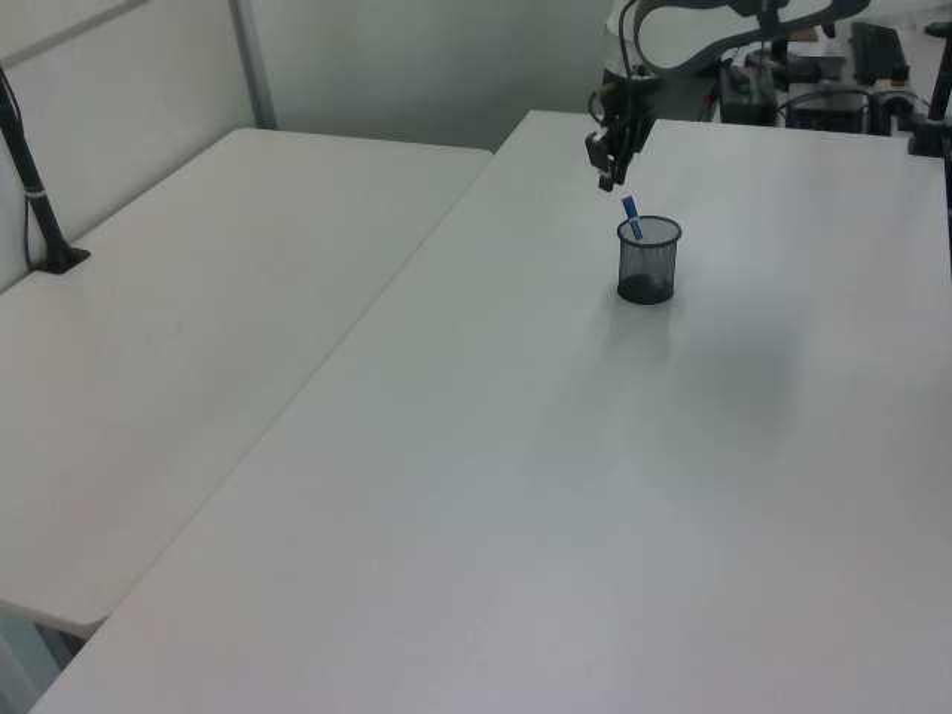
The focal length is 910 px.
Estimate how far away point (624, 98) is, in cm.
118.3
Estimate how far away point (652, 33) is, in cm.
100.6
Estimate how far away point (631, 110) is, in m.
1.192
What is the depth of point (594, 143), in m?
1.214
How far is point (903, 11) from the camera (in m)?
0.923
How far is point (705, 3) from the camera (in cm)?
97.0
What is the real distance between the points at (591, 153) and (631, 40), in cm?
16.5
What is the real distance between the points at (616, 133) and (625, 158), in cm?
7.4
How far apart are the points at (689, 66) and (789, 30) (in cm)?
11.3
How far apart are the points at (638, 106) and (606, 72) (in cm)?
6.4
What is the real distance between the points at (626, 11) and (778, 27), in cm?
22.3
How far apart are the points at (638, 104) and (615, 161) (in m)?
0.095
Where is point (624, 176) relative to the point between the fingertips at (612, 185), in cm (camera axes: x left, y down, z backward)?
-1.6, -1.1, 0.8
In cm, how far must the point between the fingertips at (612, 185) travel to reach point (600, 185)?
2.8
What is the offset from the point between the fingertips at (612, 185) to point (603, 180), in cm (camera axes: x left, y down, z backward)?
1.7, -0.1, 2.8
